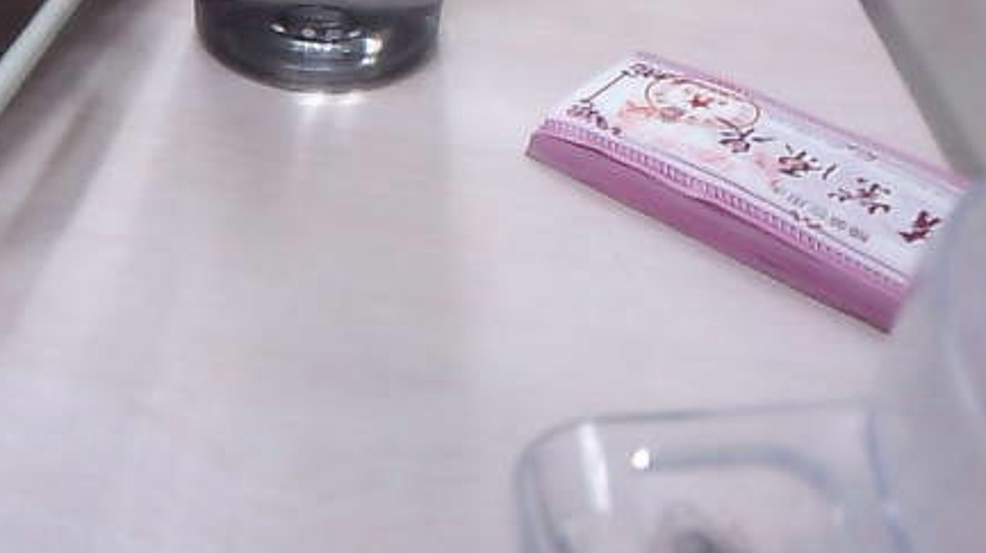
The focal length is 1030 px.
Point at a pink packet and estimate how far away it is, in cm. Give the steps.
Pixel: (745, 183)
Endpoints: (583, 88), (919, 255)
Size in pixels = √((919 − 583)² + (255 − 88)²) = 375 px
Physical size ≈ 8.7 cm
Depth = focal length × physical size / size in pixels = 1030 × 8.7 / 375 = 23.9 cm
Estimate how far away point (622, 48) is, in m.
0.31
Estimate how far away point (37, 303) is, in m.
0.20
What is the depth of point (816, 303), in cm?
22.5
